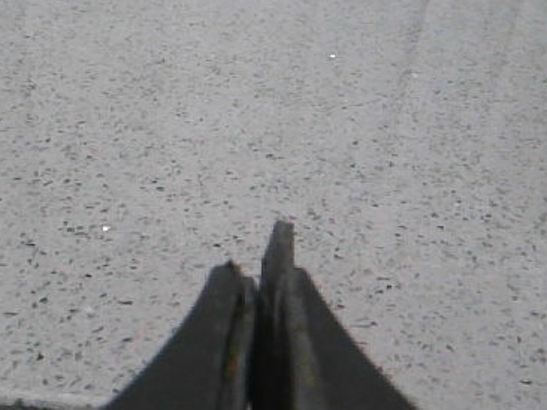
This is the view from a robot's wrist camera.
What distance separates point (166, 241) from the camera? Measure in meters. 0.238 m
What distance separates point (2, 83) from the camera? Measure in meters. 0.317 m
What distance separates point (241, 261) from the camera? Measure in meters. 0.234 m
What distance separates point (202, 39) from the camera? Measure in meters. 0.388 m
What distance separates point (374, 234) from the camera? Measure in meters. 0.255 m
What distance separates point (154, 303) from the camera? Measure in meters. 0.213 m
